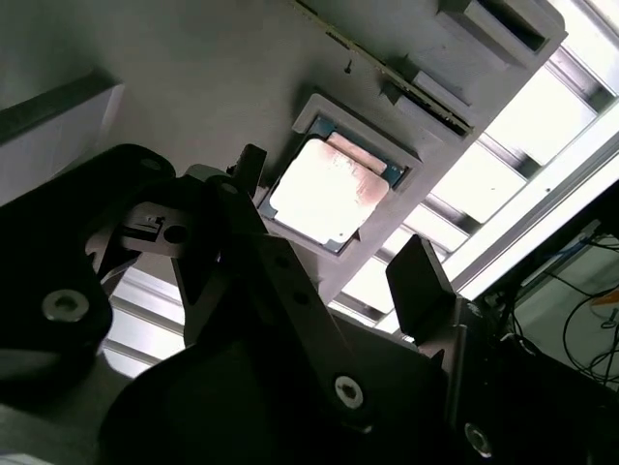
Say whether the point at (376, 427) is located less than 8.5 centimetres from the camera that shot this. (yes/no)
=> Yes
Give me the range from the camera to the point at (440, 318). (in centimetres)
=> Along the camera's viewing axis, the point at (440, 318) is 12.1 centimetres out.
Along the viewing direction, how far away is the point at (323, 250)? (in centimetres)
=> From the viewpoint of this photo, the point at (323, 250) is 18.9 centimetres away.
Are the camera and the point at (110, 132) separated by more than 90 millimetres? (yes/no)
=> Yes
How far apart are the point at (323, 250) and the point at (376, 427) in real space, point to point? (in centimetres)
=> Taking depth into account, the point at (323, 250) and the point at (376, 427) are 12.6 centimetres apart.
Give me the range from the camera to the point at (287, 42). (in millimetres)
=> From the lens, the point at (287, 42) is about 150 millimetres away.
